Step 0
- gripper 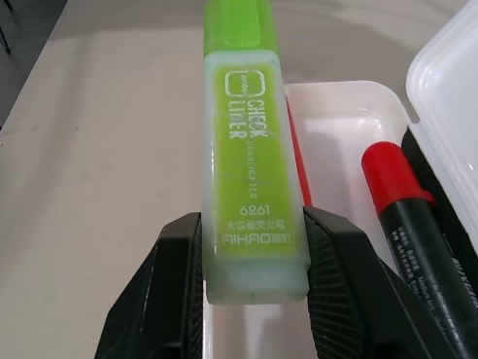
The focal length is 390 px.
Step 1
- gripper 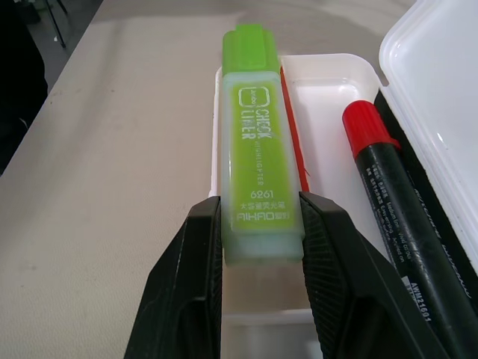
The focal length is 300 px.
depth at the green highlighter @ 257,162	9.9 centimeters
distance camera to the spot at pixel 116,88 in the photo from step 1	19.8 centimeters
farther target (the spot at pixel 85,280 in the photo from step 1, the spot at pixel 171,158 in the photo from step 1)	the spot at pixel 171,158 in the photo from step 1
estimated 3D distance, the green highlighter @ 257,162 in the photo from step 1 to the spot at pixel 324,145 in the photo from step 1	7.0 centimeters
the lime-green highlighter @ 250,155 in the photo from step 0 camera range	10.0 centimeters
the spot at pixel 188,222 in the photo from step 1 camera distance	7.9 centimeters
